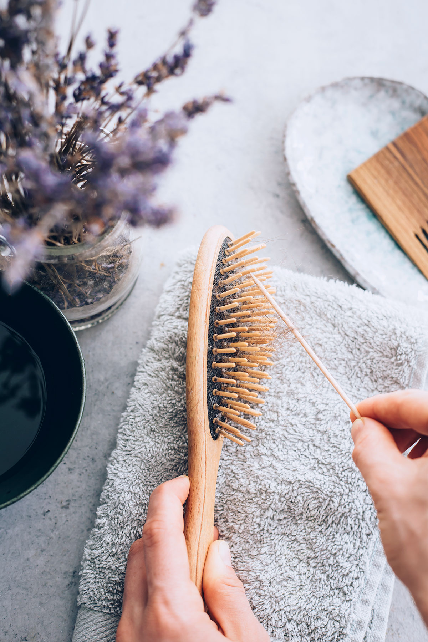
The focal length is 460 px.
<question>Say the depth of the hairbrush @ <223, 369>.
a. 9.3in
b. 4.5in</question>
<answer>a.</answer>
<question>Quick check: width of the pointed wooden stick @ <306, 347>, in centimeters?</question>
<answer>0.3cm</answer>
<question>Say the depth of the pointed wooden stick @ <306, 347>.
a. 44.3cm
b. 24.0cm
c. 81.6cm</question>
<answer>b.</answer>
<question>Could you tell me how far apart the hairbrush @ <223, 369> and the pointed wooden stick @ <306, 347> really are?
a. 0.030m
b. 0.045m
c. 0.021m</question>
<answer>b.</answer>
